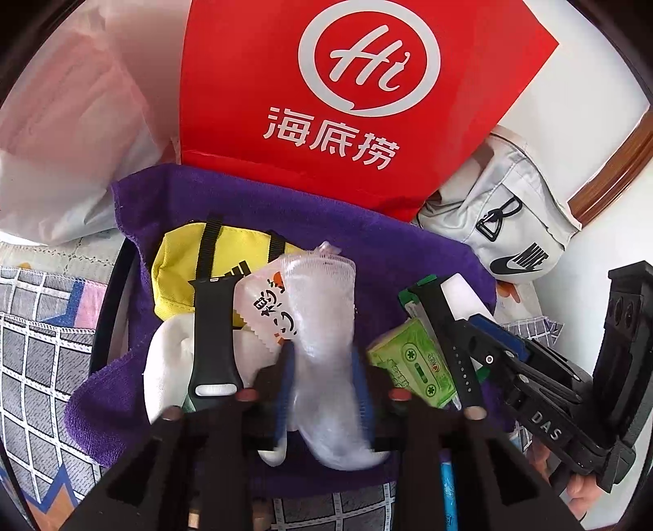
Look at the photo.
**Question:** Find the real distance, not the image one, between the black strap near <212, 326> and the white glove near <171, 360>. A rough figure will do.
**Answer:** 0.03 m

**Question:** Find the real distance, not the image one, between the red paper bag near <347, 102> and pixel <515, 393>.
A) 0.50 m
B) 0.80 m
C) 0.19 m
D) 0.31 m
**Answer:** C) 0.19 m

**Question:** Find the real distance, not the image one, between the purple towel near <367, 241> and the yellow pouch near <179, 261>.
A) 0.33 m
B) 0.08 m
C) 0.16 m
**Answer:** C) 0.16 m

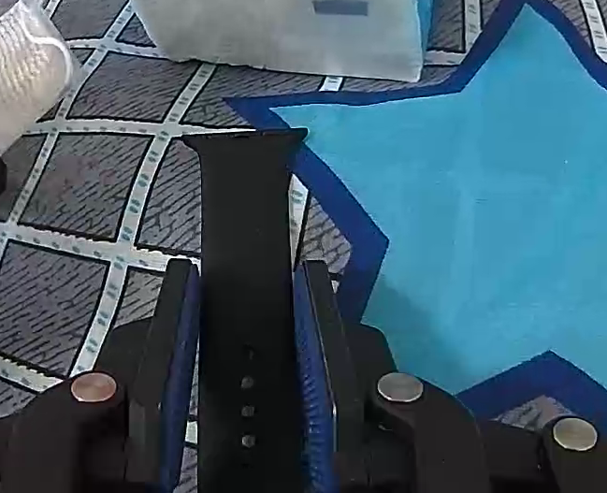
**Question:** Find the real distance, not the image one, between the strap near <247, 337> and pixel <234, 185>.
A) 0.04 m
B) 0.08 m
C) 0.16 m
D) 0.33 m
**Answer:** A) 0.04 m

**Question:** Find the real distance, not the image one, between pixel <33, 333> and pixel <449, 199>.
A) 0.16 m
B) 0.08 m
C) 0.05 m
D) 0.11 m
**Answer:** D) 0.11 m

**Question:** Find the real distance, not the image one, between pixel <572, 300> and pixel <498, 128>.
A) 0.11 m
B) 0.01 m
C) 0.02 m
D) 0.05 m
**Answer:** D) 0.05 m

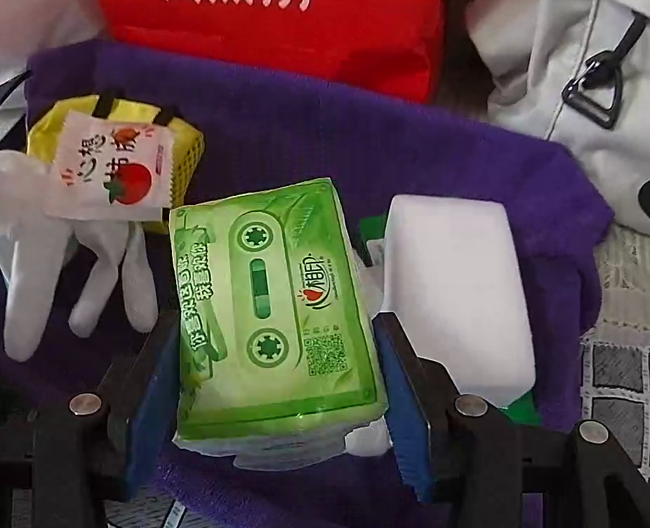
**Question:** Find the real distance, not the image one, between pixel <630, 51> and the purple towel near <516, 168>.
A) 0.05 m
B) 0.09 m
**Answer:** B) 0.09 m

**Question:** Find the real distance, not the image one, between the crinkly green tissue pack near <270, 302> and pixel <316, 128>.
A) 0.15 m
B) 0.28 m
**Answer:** A) 0.15 m

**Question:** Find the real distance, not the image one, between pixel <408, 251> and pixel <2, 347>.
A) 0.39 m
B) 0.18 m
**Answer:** B) 0.18 m

